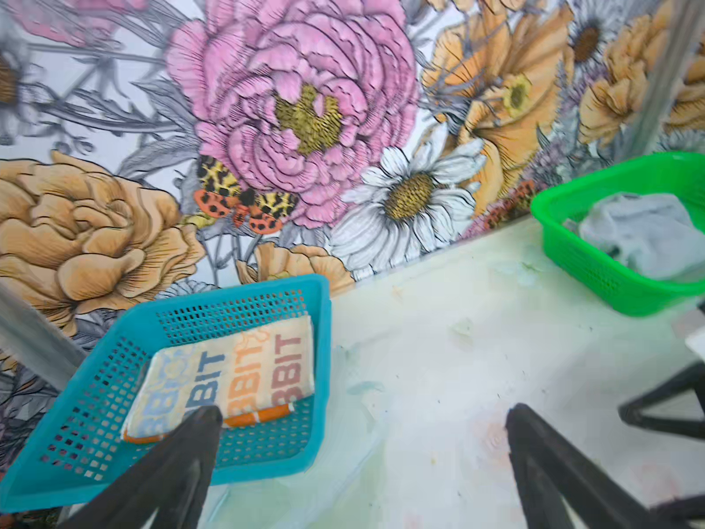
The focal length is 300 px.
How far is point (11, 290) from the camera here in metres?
0.439

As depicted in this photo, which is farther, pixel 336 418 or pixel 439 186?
pixel 439 186

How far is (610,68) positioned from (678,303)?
1.392ft

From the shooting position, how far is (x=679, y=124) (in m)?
0.581

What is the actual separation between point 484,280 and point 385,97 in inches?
13.58

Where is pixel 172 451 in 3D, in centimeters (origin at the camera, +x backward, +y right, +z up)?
(-7.8, -4.5, -4.4)

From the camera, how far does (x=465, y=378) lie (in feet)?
1.386

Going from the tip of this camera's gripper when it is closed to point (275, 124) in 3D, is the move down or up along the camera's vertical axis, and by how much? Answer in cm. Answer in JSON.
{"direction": "up", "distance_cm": 23.7}

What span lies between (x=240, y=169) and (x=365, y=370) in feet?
1.119

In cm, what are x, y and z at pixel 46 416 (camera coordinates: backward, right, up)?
(-38.5, -37.4, -17.5)

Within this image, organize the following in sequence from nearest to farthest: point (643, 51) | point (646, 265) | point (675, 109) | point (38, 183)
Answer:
point (38, 183), point (646, 265), point (643, 51), point (675, 109)

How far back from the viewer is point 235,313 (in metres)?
0.509

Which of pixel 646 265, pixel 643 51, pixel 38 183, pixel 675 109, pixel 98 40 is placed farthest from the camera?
pixel 675 109

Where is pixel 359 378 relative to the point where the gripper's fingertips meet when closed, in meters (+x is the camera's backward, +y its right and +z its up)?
(-0.360, 0.009, -0.113)

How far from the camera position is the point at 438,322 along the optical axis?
0.501m

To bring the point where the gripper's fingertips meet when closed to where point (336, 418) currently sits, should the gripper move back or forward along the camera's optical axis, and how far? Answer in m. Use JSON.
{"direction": "forward", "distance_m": 0.324}

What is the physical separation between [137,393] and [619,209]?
2.681ft

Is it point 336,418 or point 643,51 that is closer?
point 336,418

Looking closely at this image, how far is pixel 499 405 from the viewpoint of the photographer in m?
0.388

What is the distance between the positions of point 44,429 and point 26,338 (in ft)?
0.522

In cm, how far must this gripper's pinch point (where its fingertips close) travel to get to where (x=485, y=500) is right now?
33.0

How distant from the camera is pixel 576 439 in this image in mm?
345

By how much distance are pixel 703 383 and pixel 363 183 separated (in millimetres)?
452

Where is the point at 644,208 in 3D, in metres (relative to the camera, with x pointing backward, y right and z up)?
(-0.465, 0.480, 0.086)

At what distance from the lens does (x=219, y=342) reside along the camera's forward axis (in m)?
0.505

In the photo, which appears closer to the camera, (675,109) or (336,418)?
(336,418)

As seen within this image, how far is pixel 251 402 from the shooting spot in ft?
1.369
